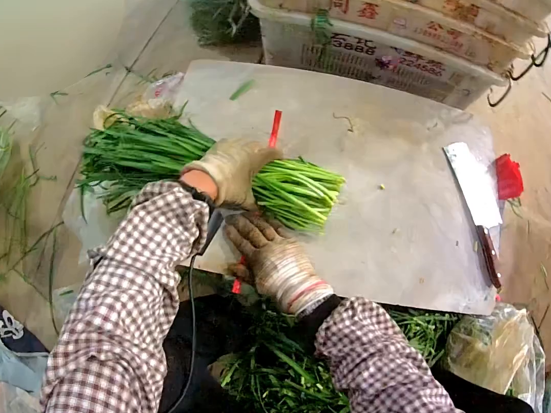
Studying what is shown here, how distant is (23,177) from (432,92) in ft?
4.393

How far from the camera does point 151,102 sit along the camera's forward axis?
67.3cm

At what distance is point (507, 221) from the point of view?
0.834m

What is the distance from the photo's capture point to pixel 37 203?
82.8cm

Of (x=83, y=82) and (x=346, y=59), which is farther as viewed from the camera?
(x=83, y=82)

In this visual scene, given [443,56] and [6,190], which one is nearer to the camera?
[443,56]

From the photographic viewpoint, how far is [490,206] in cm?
51.6

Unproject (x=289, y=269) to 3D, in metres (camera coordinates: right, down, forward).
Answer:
(0.021, 0.088, 0.439)

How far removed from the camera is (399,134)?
0.563m

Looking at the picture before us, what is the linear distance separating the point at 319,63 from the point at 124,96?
0.683 meters

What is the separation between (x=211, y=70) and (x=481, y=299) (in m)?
0.691

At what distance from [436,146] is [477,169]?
105 millimetres

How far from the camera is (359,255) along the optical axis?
495 millimetres

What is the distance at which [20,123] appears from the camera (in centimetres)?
92.1

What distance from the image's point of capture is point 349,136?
0.562 meters

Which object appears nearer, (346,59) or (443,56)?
(443,56)

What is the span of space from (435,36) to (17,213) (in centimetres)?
132.1

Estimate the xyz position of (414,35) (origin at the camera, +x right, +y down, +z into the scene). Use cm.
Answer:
(31.3, -37.8, 57.3)

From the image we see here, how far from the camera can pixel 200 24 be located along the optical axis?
94.6cm

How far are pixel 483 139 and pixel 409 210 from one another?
283mm

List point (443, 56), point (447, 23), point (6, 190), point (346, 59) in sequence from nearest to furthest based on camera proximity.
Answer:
1. point (447, 23)
2. point (443, 56)
3. point (346, 59)
4. point (6, 190)

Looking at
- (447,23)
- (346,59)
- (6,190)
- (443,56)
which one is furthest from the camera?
(6,190)

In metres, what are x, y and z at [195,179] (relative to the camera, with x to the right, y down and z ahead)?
(-0.104, -0.036, 0.403)
